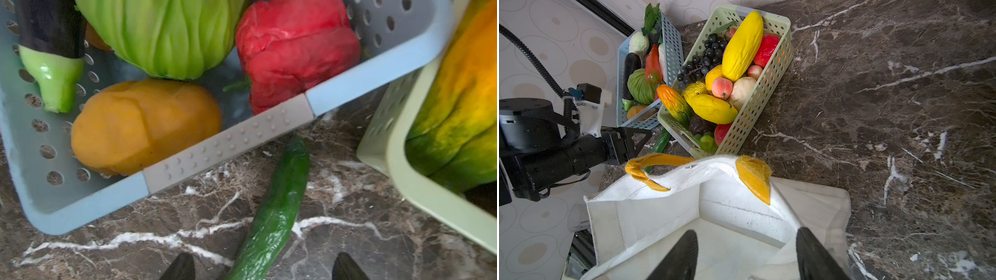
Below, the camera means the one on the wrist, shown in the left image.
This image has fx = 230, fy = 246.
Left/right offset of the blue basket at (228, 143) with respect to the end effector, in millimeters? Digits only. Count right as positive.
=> -14
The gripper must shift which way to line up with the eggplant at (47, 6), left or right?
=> left
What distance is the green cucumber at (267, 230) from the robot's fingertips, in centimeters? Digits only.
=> 6.2
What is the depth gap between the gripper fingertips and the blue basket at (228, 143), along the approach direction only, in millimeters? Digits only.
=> 25
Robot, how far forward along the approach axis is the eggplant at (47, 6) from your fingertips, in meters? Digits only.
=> 0.083
